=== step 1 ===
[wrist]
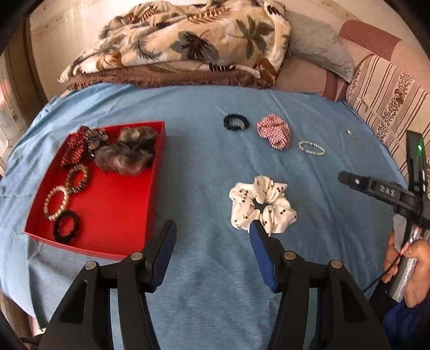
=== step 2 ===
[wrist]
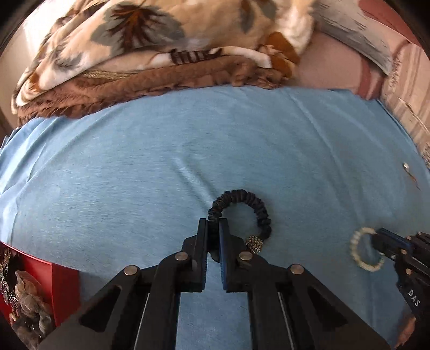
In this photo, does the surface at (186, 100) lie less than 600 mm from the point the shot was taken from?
Yes

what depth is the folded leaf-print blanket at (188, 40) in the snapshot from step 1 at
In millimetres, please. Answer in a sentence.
The z-distance from the camera to the folded leaf-print blanket at (188, 40) in the snapshot from step 1 is 346 mm.

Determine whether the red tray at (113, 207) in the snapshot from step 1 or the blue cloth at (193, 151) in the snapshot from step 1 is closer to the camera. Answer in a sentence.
Of the red tray at (113, 207) in the snapshot from step 1 and the blue cloth at (193, 151) in the snapshot from step 1, the one in front from the camera's view is the red tray.

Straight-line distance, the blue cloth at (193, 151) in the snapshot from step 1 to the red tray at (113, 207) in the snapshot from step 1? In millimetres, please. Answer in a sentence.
As the crow flies, the blue cloth at (193, 151) in the snapshot from step 1 to the red tray at (113, 207) in the snapshot from step 1 is 165 mm.

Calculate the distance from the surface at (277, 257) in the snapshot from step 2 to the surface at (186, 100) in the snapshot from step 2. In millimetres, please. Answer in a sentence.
The actual distance between the surface at (277, 257) in the snapshot from step 2 and the surface at (186, 100) in the snapshot from step 2 is close to 234 mm.

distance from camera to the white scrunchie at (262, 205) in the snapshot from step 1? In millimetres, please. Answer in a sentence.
The white scrunchie at (262, 205) in the snapshot from step 1 lies at roughly 212 mm from the camera.

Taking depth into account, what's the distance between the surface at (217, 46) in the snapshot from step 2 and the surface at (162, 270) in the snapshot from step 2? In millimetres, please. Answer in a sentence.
Taking depth into account, the surface at (217, 46) in the snapshot from step 2 and the surface at (162, 270) in the snapshot from step 2 are 298 mm apart.

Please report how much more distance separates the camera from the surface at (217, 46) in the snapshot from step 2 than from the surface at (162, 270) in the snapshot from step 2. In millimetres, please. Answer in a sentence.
Taking the surface at (162, 270) in the snapshot from step 2 as the reference, the surface at (217, 46) in the snapshot from step 2 is farther away by 143 mm.

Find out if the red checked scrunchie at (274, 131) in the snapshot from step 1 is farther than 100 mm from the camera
Yes

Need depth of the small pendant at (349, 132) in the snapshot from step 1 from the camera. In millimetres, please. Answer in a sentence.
The distance from the camera to the small pendant at (349, 132) in the snapshot from step 1 comes out to 380 mm.

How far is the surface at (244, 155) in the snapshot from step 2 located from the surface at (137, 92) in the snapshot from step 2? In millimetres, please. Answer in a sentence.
The distance of the surface at (244, 155) in the snapshot from step 2 from the surface at (137, 92) in the snapshot from step 2 is about 218 mm.

